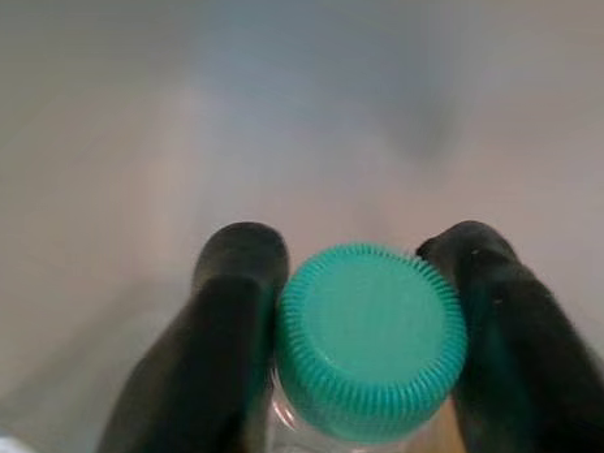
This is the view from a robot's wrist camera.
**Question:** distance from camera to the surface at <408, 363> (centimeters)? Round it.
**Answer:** The camera is 7 cm from the surface at <408, 363>.

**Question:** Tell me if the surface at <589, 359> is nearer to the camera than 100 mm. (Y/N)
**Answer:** Y.

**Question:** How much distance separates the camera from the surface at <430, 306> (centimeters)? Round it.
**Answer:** Roughly 8 cm from the viewpoint.

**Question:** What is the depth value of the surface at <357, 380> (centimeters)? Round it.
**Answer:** I'd say 7 cm.

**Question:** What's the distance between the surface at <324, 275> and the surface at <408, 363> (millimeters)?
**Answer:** About 19 mm apart.

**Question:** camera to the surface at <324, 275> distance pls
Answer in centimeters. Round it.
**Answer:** Estimated at 8 cm.

